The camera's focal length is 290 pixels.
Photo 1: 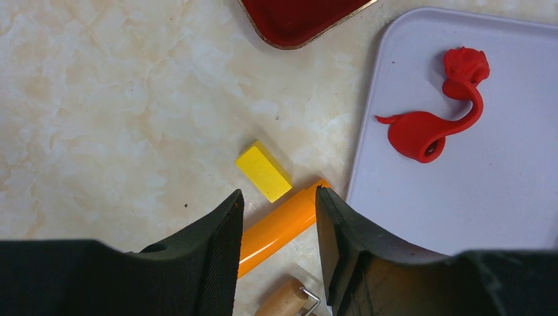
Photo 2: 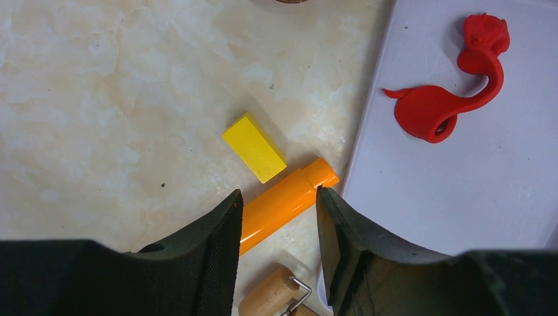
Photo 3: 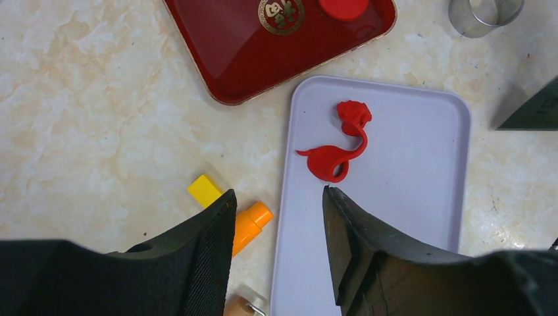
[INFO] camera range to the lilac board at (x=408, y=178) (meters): 0.348
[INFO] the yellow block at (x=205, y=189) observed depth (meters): 0.309
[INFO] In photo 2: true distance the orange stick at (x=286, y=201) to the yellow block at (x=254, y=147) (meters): 0.050
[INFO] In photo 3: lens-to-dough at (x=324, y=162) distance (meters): 0.326
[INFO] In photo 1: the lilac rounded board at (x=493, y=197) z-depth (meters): 0.269
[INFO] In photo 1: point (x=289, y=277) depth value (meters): 0.302
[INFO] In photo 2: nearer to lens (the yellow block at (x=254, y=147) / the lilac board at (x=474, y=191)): yellow block
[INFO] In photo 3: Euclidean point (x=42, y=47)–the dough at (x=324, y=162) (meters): 0.349
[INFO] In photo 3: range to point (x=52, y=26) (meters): 0.324
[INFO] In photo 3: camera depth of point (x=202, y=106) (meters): 0.334
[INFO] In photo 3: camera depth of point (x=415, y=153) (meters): 0.349
